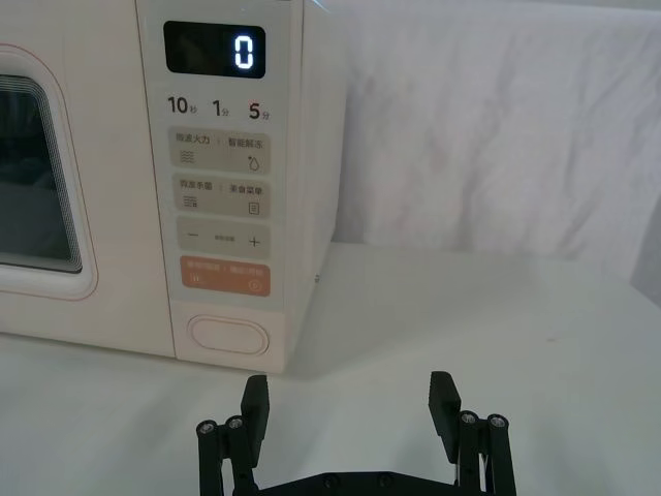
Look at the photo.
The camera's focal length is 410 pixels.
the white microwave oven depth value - 23.3 cm.
